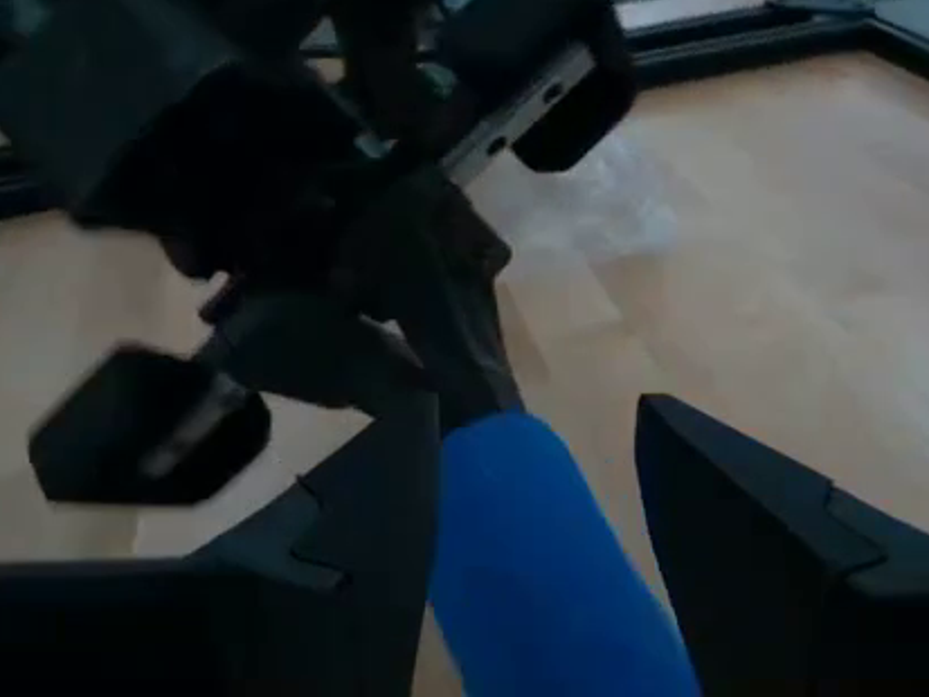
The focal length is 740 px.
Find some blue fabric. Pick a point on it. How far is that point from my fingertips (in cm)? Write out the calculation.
Where the fingertips would meet: pixel (537, 420), depth: about 10.9 cm
Blue fabric: pixel (558, 628), depth: about 13.2 cm
Forward = object depth - fingertip depth = 13.2 - 10.9 = 2.3 cm
Right of the fingertips: about 0.6 cm
Down from the fingertips: about 4.1 cm
Total distance = sqrt(forward^2 + right^2 + down^2) = sqrt(2.3^2 + 0.6^2 + 4.1^2) = 4.7 cm
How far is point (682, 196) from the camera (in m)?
0.415
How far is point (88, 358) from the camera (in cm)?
35.1
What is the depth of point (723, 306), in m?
0.338
